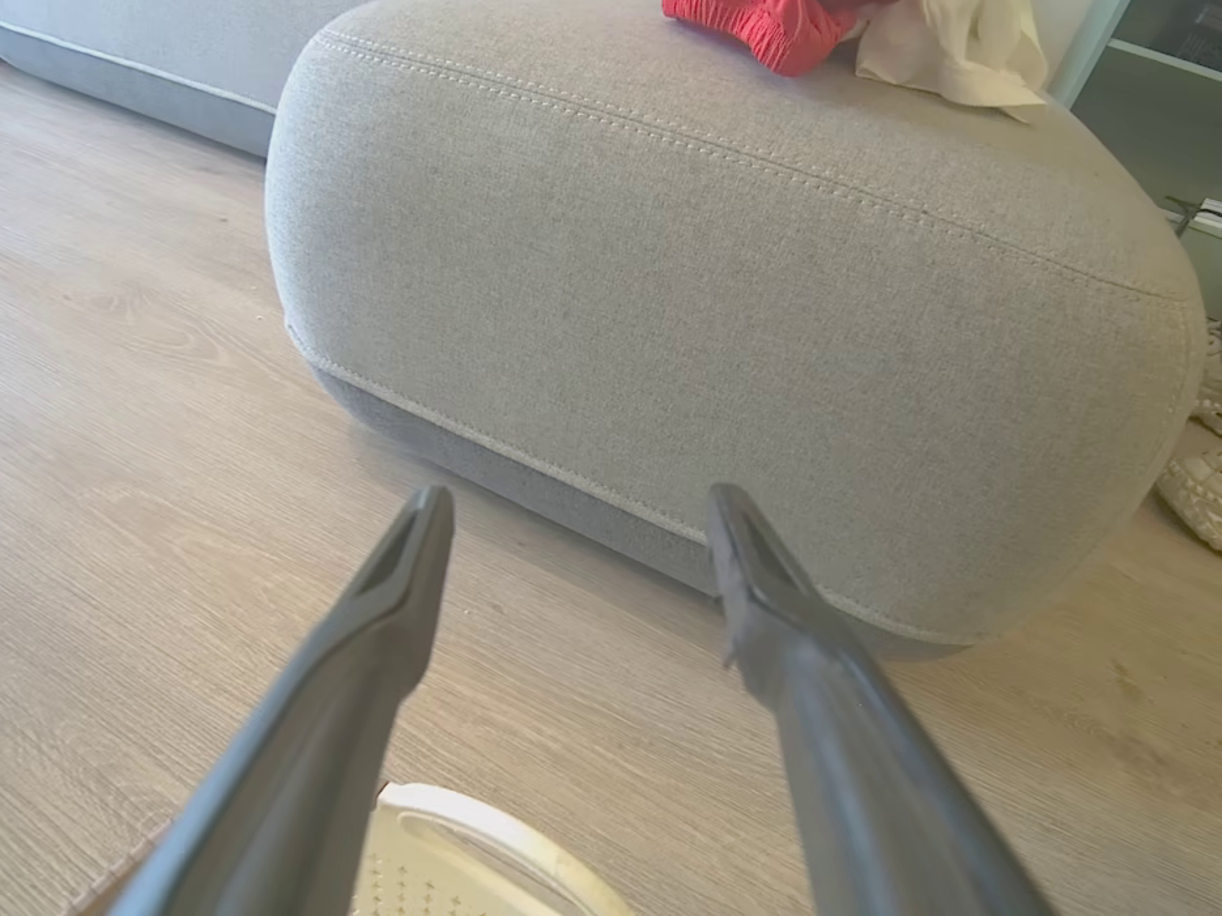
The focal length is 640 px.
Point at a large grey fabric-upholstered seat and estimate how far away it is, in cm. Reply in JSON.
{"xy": [707, 276], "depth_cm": 32.2}
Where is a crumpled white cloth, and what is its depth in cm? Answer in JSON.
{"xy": [961, 35], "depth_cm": 33.5}
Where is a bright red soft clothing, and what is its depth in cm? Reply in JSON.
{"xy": [778, 15], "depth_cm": 31.9}
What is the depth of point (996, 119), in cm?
34.5
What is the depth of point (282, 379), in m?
0.627
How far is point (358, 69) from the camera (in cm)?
36.5
